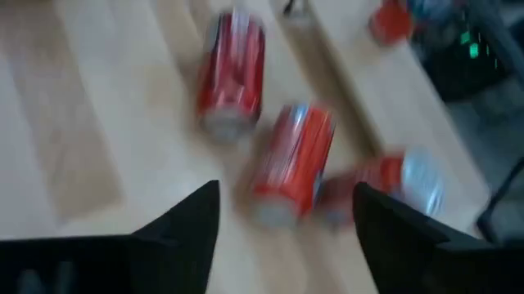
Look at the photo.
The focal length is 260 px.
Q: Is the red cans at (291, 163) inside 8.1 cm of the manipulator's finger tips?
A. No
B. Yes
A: A
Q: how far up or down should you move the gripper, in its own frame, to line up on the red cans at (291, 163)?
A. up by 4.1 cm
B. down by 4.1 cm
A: B
